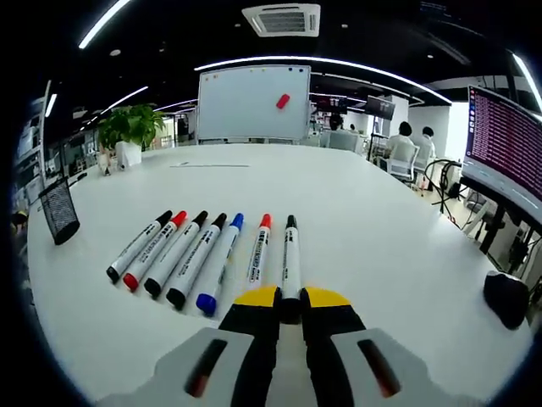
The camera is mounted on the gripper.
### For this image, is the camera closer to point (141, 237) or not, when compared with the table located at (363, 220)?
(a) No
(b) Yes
b

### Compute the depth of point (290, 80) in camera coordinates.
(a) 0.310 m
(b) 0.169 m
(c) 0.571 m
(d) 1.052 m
d

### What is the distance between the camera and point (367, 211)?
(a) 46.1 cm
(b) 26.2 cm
b

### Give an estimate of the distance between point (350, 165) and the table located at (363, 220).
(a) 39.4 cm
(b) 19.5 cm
a

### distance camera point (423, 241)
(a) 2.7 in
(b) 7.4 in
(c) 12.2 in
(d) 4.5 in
b

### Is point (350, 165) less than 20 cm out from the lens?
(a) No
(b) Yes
a

